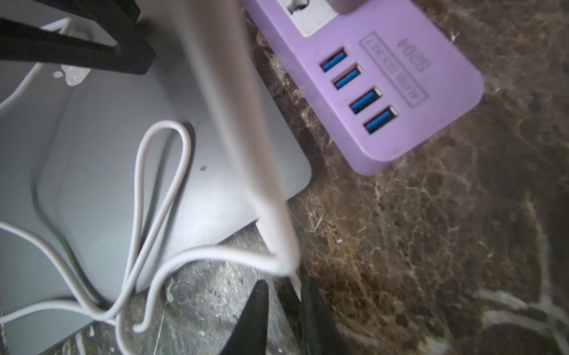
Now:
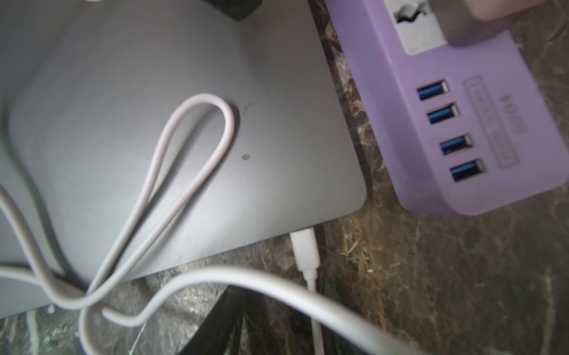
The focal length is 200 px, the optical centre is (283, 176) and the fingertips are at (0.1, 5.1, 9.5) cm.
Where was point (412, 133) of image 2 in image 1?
[325, 103]
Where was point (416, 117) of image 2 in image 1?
[323, 88]
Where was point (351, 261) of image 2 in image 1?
[319, 236]
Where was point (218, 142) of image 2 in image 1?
[179, 159]
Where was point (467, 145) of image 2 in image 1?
[379, 97]
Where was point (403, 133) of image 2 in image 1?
[322, 106]
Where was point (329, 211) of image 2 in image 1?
[281, 194]
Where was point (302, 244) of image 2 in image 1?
[267, 229]
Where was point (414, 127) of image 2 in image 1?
[324, 98]
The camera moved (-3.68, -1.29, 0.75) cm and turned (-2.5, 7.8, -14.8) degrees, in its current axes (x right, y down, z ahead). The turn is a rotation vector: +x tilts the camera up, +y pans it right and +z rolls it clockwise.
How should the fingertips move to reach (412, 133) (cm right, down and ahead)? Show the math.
In image 1: (325, 103)
Lens distortion: small
With the camera's turn undone = (325, 103) rotated by (2.5, -7.8, 14.8) degrees = (316, 105)
Disparity in x = 316 − 412 = -96 px
Pixels from centre = 316 − 283 = 33 px
Depth = (focal length × move right − pixels from centre × move ahead) ÷ disparity = (200 × (-3.68) − 33 × 0.75) ÷ (-96) = (-736 − 24.75) ÷ (-96) = -760.75 ÷ (-96) = 7.9 cm
Right of the camera = (x − centre x) × depth ÷ focal length = (412 − 283) × 7.9 ÷ 200 = 5.1 cm
Down from the camera = (y − centre y) × depth ÷ focal length = (133 − 176) × 7.9 ÷ 200 = -1.7 cm
From the fingertips = (right, down, depth) − fingertips = (5.1, -1.7, 7.9) − (0.1, 5.1, 9.5) = (5.0, -6.8, -1.6) cm
Between the fingers? no
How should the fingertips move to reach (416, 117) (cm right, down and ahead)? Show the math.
In image 1: (323, 88)
Lens distortion: small
With the camera's turn undone = (323, 88) rotated by (2.5, -7.8, 14.8) degrees = (318, 90)
Disparity in x = 318 − 416 = -98 px
Pixels from centre = 318 − 283 = 35 px
Depth = (focal length × move right − pixels from centre × move ahead) ÷ disparity = (200 × (-3.68) − 35 × 0.75) ÷ (-98) = (-736 − 26.25) ÷ (-98) = -762.25 ÷ (-98) = 7.8 cm
Right of the camera ≈ 5.2 cm
Down from the camera ≈ -2.1 cm
From the fingertips = (right, down, depth) − fingertips = (5.2, -2.1, 7.8) − (0.1, 5.1, 9.5) = (5.1, -7.2, -1.7) cm
Between the fingers? no
